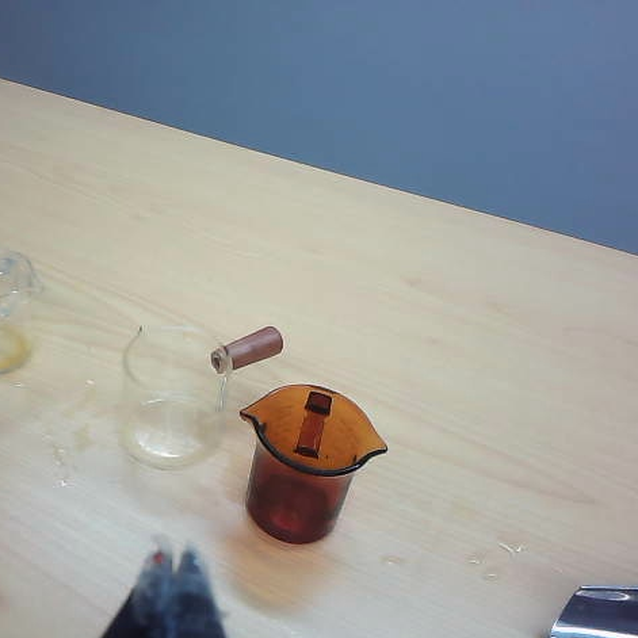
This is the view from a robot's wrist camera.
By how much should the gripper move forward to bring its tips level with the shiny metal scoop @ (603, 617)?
11 centimeters

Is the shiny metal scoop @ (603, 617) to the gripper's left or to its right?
Right

